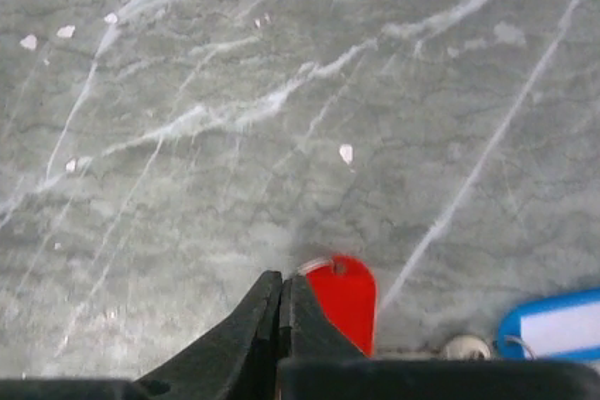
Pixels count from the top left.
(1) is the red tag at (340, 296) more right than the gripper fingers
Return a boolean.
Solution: True
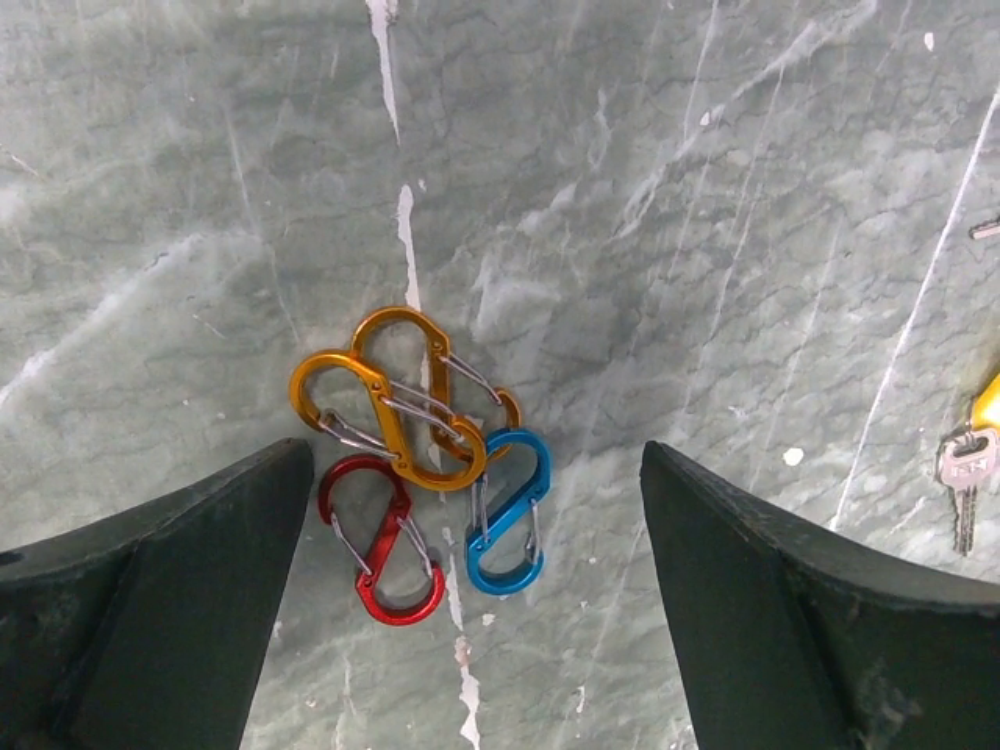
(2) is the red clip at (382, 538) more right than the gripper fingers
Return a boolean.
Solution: False
